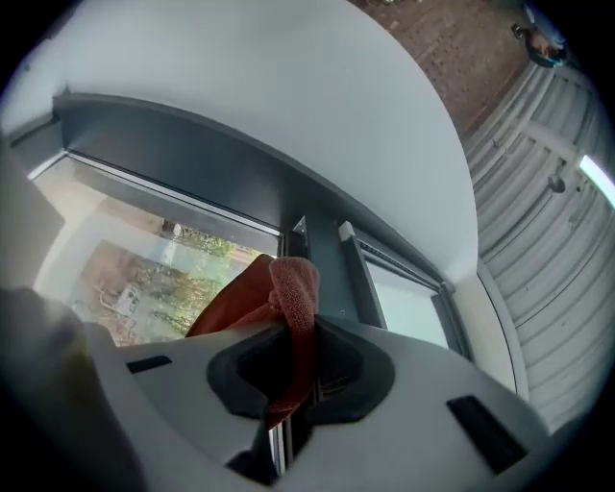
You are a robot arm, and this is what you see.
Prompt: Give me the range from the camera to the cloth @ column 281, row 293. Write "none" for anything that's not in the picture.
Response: Somewhere near 0.097 metres.

